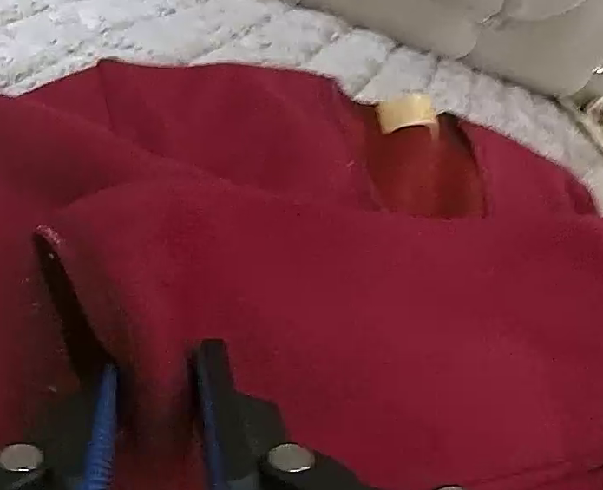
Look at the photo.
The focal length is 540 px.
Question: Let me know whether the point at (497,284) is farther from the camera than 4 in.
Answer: yes

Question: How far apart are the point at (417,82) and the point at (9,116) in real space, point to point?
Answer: around 10 in

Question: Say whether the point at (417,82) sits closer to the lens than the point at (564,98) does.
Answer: yes

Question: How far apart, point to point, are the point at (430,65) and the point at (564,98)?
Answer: around 8 in

